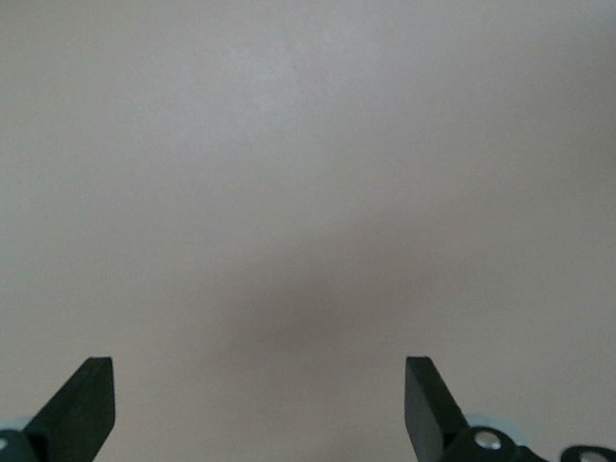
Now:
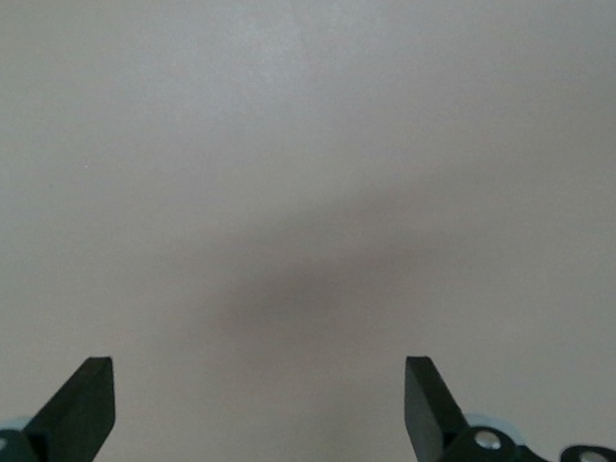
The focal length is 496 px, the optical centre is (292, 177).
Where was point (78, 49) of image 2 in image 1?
[77, 82]
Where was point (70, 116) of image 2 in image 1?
[70, 148]
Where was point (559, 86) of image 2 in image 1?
[550, 103]
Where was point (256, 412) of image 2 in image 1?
[260, 444]
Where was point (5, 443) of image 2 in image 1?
on the gripper
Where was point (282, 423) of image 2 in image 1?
[286, 454]
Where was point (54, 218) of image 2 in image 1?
[54, 249]
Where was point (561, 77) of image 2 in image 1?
[552, 94]
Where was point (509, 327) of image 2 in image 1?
[515, 349]
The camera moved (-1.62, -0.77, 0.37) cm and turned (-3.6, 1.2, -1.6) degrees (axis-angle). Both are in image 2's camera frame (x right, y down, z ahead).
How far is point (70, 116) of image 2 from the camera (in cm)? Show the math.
Same point in image 1: (70, 148)
Lens distortion: small
Without the rotation = (70, 148) rotated by (3.6, -1.2, 1.6) degrees = (57, 110)
Disparity in x = 57 - 70 = -13 px
Pixels from centre = 57 - 292 = -235 px
Depth = (focal length * move right - pixels from centre * move ahead) / disparity = (496 * (-1.62) - (-235) * 0.37) / (-13) = (-803.52 - (-86.95)) / (-13) = -716.57 / (-13) = 55.1 cm
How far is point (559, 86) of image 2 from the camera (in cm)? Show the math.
Same point in image 1: (550, 103)
Lens distortion: small
Without the rotation = (550, 103) rotated by (3.6, -1.2, 1.6) degrees = (542, 79)
Disparity in x = 542 - 559 = -17 px
Pixels from centre = 542 - 292 = 250 px
Depth = (focal length * move right - pixels from centre * move ahead) / disparity = (496 * (-1.62) - 250 * 0.37) / (-17) = (-803.52 - 92.5) / (-17) = -896.02 / (-17) = 52.7 cm
